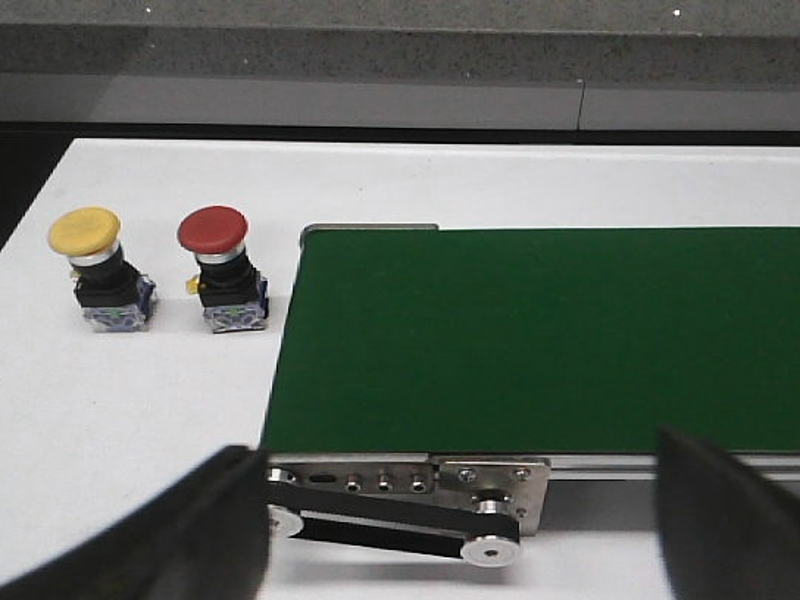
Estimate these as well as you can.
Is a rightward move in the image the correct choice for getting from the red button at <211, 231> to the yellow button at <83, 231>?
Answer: no
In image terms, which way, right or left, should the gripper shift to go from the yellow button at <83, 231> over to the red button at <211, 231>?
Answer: right
